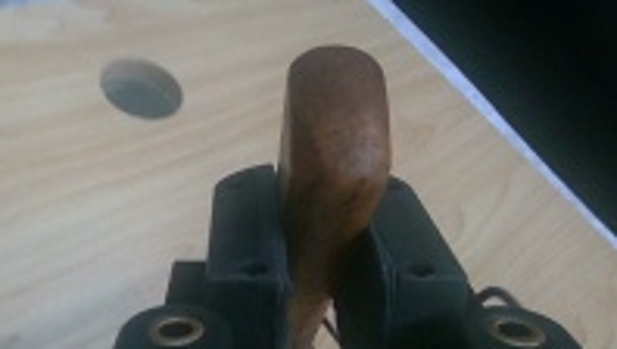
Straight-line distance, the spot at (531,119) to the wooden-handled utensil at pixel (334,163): 1.391 meters.
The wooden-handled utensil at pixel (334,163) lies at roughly 0.082 meters from the camera.
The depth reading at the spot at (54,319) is 0.284 meters.
